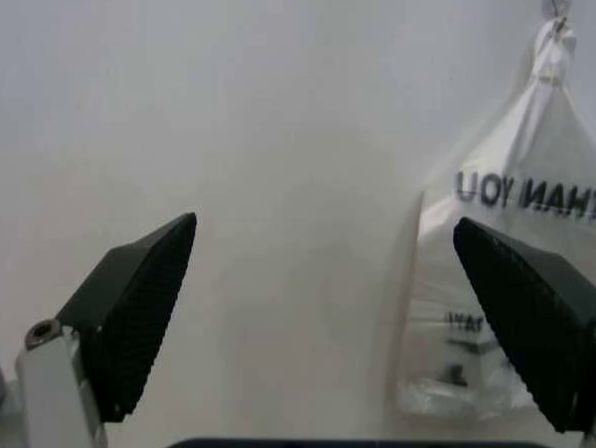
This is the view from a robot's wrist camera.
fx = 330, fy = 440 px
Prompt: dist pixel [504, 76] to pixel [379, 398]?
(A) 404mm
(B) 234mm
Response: (A) 404mm

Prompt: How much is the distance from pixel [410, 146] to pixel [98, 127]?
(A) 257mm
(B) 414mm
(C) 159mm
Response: (B) 414mm

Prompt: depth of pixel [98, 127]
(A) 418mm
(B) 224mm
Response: (A) 418mm

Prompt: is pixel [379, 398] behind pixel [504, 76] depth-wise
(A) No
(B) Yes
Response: (B) Yes

